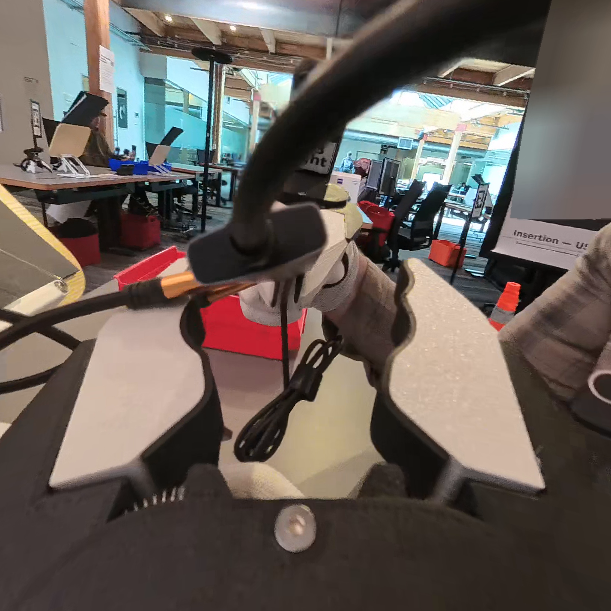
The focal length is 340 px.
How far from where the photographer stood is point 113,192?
2533 mm

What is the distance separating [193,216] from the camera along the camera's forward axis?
4886 mm

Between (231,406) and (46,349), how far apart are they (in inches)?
11.45

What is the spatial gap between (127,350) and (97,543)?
0.043 metres

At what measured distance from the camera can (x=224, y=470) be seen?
357 millimetres

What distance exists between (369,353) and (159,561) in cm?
34.0

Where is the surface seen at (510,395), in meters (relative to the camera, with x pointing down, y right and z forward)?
(0.019, 0.043, 0.075)

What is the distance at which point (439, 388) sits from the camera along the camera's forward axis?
76 millimetres

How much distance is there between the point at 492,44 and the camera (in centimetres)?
356.0

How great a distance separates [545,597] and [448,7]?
0.072 meters

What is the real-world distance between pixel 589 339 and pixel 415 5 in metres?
0.447

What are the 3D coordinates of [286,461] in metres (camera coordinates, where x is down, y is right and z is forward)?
(0.167, -0.022, 0.381)

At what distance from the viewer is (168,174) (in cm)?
335.7

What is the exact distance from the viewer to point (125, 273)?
21.20 inches

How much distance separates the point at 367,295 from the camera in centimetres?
34.5

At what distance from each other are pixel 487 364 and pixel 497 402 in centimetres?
1.1

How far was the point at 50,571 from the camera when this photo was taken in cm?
4.6

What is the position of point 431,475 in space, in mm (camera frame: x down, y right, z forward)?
(31, 23, 66)
